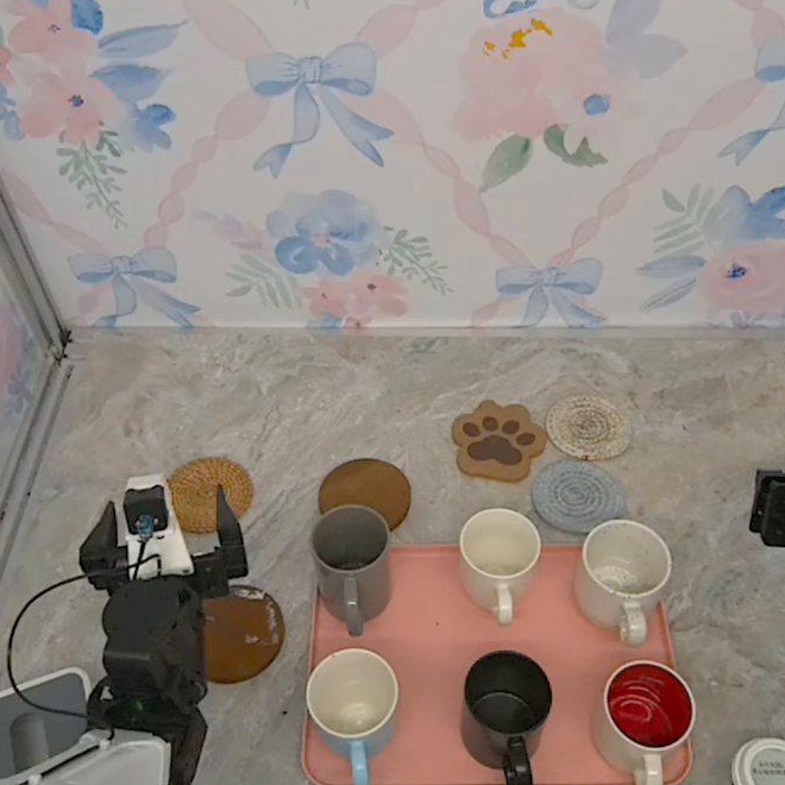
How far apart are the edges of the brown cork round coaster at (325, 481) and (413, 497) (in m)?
0.11
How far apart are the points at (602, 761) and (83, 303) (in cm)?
89.1
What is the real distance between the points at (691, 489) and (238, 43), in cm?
72.3
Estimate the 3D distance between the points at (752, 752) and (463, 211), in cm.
69.4
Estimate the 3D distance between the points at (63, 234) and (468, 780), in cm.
82.6
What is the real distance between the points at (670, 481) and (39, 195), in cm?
85.1
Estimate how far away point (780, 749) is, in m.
0.80
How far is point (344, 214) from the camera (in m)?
1.12
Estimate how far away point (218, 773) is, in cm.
86.0
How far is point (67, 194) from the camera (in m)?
1.09
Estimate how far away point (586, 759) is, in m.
0.86
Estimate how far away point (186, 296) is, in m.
1.23
